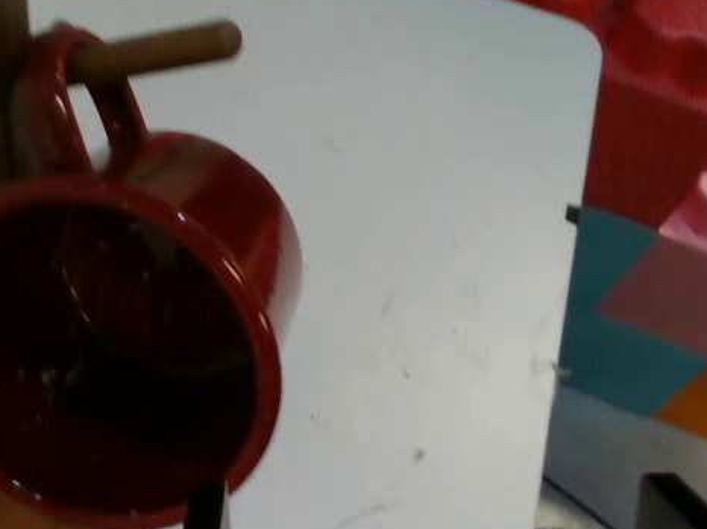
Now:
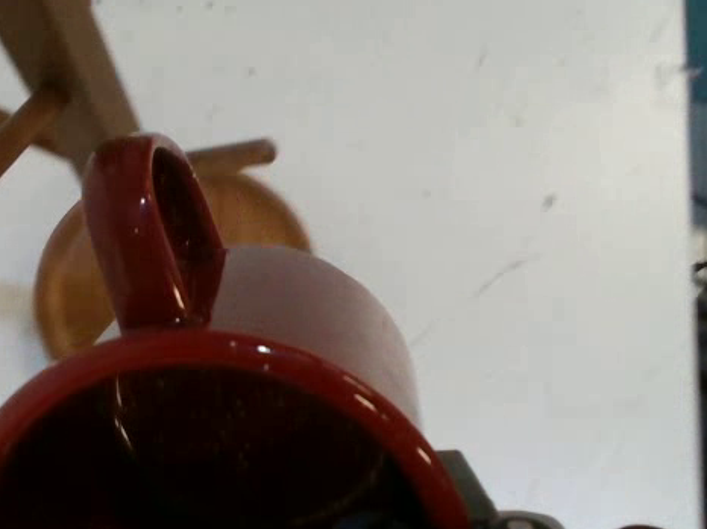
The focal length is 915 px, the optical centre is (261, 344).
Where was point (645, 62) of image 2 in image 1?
[523, 350]
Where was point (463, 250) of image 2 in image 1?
[332, 482]
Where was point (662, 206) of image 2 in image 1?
[517, 486]
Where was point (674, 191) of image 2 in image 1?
[530, 474]
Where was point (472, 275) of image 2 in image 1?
[336, 508]
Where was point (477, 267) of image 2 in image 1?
[341, 502]
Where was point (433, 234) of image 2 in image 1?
[307, 459]
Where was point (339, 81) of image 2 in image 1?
hidden
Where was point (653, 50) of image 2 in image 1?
[531, 341]
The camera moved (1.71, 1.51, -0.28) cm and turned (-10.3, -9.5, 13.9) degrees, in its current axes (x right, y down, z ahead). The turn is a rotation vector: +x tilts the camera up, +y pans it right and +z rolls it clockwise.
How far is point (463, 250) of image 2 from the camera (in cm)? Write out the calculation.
Match in image 1: (332, 482)
Lens distortion: small
Without the rotation = (332, 482) rotated by (10.3, 9.5, -13.9) degrees = (498, 279)
Disparity in x = 498 - 463 = 35 px
Pixels from centre = 498 - 261 = 237 px
Depth = (focal length * move right - pixels from centre * move ahead) / disparity = (915 * 1.71 - 237 * (-0.28)) / 35 = (1564.65 - (-66.36)) / 35 = 1631.01 / 35 = 46.6 cm
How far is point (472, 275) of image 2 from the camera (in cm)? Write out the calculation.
Match in image 1: (336, 508)
Lens distortion: small
Without the rotation = (336, 508) rotated by (10.3, 9.5, -13.9) degrees = (507, 304)
Disparity in x = 507 - 472 = 35 px
Pixels from centre = 507 - 261 = 246 px
Depth = (focal length * move right - pixels from centre * move ahead) / disparity = (915 * 1.71 - 246 * (-0.28)) / 35 = (1564.65 - (-68.88)) / 35 = 1633.53 / 35 = 46.7 cm
